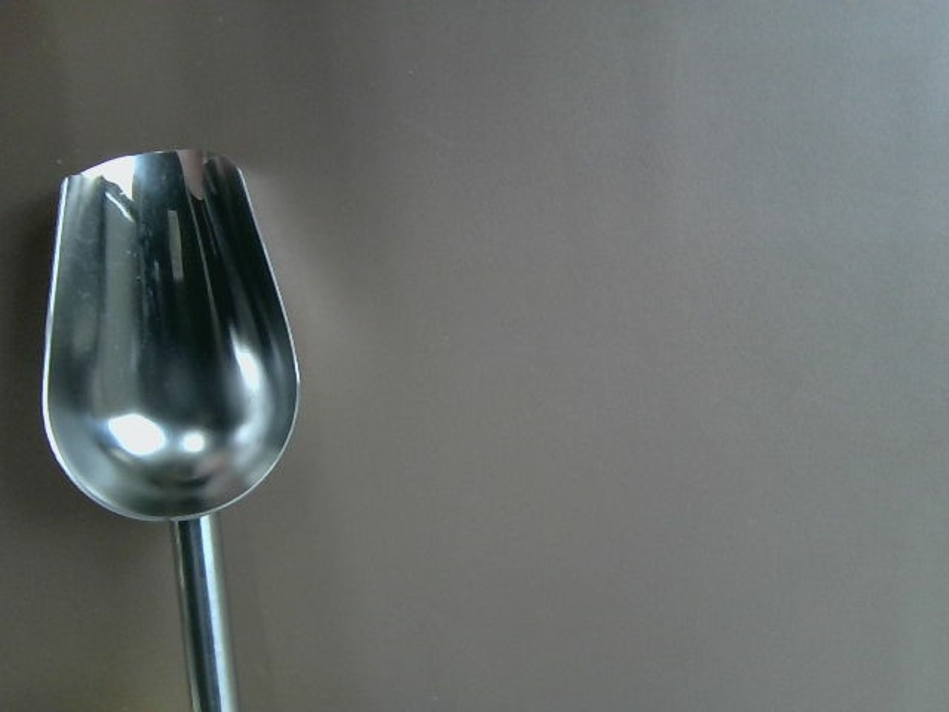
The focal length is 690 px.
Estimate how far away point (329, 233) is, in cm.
29.6
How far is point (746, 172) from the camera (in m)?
0.306
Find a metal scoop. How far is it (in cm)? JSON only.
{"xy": [169, 377], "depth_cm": 27.9}
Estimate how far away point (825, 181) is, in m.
0.309
